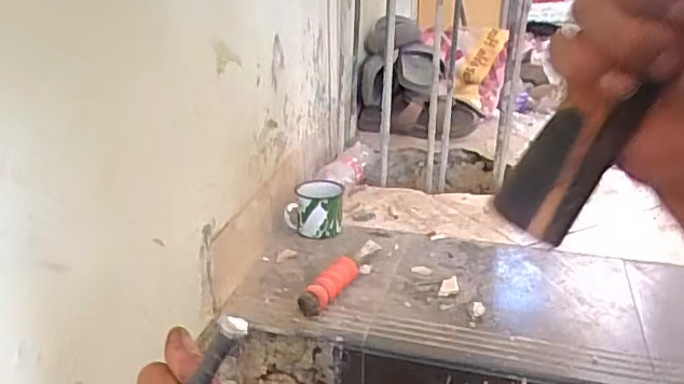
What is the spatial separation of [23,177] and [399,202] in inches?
28.56

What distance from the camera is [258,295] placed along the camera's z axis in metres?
0.767

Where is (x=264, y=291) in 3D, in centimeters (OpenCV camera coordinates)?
(-9.8, 12.6, 77.1)

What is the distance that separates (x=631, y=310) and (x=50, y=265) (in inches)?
25.47

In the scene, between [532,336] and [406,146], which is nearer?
[532,336]

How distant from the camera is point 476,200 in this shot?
1.053m

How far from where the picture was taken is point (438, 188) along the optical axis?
4.245 feet

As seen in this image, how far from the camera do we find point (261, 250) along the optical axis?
875mm

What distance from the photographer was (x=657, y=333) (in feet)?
2.326

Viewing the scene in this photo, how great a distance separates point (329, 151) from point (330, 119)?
0.066 meters

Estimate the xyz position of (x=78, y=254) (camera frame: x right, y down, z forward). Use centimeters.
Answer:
(-19.6, 4.6, 45.2)

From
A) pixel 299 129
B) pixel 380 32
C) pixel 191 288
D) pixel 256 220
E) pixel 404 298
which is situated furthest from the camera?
pixel 380 32

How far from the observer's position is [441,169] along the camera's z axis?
1274mm

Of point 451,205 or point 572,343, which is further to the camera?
point 451,205

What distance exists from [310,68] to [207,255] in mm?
473

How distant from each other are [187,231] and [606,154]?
0.475 metres

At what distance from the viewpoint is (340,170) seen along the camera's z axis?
1088mm

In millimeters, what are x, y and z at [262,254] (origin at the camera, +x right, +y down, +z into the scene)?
(-114, 89, 875)

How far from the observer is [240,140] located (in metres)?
0.744

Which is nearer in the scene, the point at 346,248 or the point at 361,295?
the point at 361,295

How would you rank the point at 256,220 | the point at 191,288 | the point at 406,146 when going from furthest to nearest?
the point at 406,146 → the point at 256,220 → the point at 191,288

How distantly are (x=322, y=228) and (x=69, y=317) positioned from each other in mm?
493

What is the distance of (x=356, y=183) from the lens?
1.114m
